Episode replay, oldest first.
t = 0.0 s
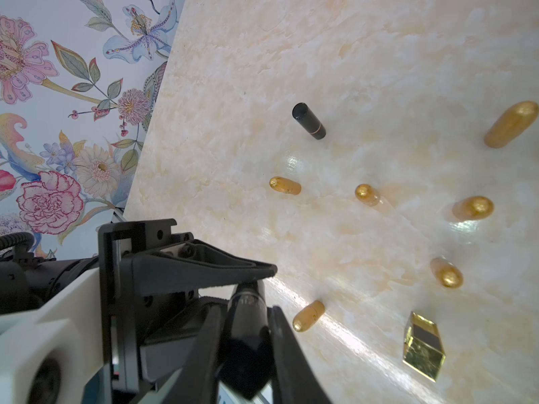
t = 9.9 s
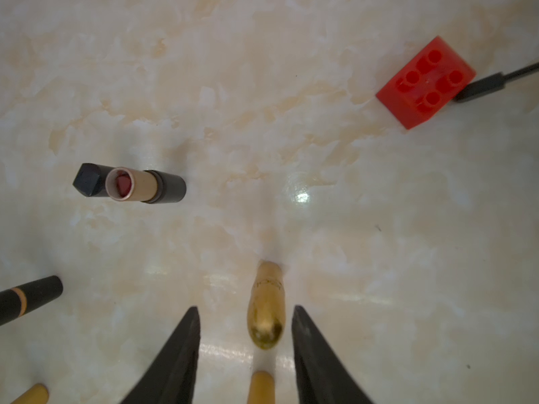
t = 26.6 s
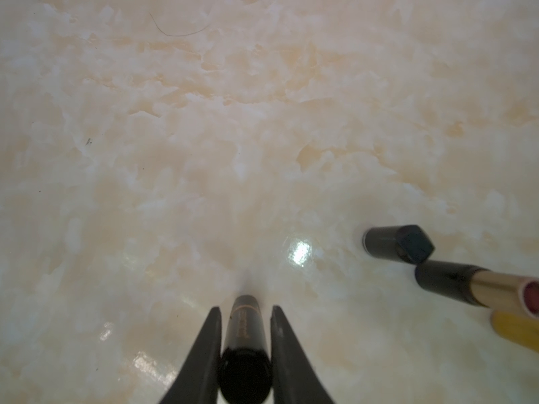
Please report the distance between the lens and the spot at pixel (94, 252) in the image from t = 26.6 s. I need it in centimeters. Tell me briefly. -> Its depth is about 15.4cm.
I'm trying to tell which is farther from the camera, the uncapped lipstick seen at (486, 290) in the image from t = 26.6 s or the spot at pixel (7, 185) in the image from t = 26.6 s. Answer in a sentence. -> The spot at pixel (7, 185) in the image from t = 26.6 s is more distant.
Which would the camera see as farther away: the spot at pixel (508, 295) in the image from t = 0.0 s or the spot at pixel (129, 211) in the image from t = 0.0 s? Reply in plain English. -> The spot at pixel (129, 211) in the image from t = 0.0 s, I'd say.
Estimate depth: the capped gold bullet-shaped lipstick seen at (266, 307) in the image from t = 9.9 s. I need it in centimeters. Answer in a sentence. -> The capped gold bullet-shaped lipstick seen at (266, 307) in the image from t = 9.9 s sits about 10.7cm away.
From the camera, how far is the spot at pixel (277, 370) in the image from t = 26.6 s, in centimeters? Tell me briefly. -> Looks like 7.3cm.
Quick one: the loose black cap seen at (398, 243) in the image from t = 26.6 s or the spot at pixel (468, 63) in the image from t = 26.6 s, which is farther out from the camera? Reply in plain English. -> The spot at pixel (468, 63) in the image from t = 26.6 s, by depth.
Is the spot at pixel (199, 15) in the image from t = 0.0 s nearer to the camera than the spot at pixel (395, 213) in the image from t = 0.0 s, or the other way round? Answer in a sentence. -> That would be the spot at pixel (395, 213) in the image from t = 0.0 s.
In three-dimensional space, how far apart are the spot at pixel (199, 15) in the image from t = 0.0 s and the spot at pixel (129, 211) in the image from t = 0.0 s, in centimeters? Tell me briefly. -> approx 49.2cm
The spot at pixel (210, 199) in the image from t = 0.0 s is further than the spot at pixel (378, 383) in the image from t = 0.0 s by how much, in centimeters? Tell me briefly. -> 15.6cm farther.
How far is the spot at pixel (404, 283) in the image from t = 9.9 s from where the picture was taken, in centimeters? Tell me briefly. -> It's roughly 16.5cm from the lens.
